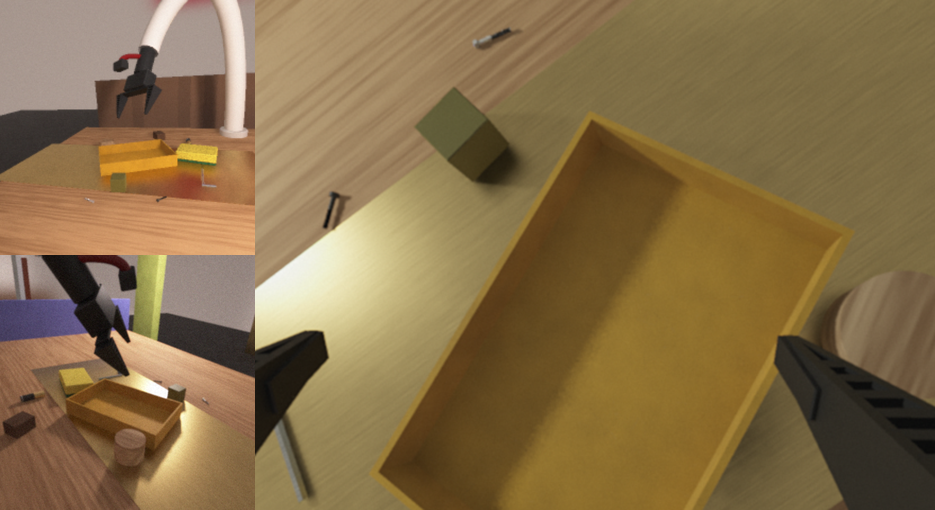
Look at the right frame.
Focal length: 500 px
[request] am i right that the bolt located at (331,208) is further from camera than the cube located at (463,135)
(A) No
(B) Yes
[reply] B
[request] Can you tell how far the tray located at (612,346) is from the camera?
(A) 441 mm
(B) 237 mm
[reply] B
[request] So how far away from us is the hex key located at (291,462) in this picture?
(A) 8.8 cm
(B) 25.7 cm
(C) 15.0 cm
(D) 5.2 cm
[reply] B
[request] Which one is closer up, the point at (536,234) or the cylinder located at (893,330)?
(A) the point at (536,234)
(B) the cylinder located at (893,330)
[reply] B
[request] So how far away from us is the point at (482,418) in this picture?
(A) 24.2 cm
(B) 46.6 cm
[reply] A
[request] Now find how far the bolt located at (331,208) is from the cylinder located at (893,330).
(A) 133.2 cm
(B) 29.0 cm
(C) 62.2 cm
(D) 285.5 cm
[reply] B
